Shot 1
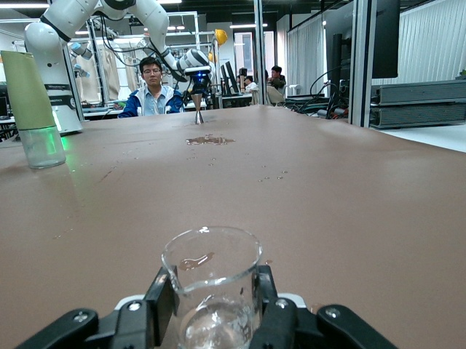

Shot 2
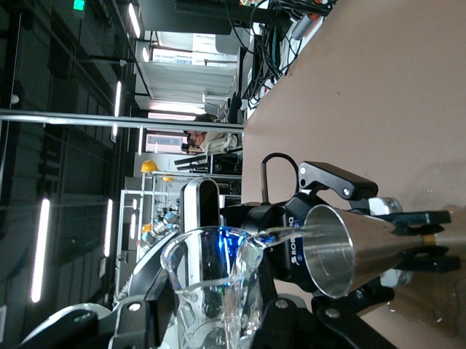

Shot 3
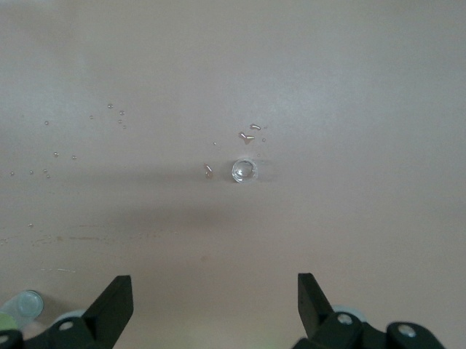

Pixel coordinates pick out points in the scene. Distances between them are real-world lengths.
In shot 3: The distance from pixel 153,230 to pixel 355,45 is 59.5cm.
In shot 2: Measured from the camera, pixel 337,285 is 14.3cm away.
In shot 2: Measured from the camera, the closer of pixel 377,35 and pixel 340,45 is pixel 377,35.
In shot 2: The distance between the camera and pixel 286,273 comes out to 23.9cm.
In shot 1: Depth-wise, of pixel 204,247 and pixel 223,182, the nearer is pixel 204,247.
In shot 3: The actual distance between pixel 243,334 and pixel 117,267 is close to 34.7cm.
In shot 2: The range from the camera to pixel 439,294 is 27.9cm.
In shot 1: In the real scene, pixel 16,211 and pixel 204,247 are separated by 34.4cm, point to point.
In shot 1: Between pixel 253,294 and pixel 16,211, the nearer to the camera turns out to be pixel 253,294.
